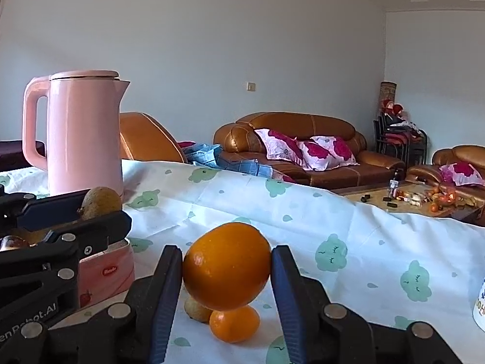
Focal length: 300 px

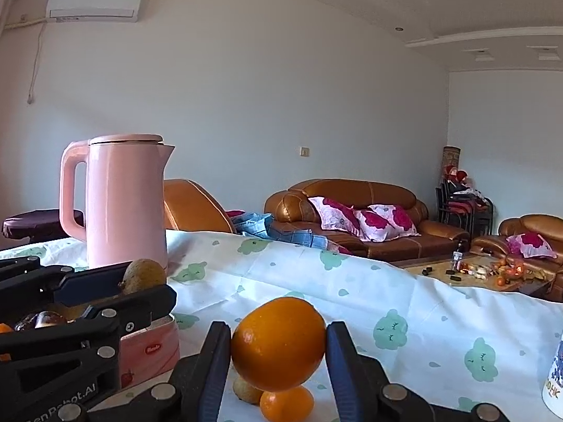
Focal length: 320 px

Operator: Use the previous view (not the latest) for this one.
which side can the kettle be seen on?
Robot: left
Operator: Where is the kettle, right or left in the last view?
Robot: left
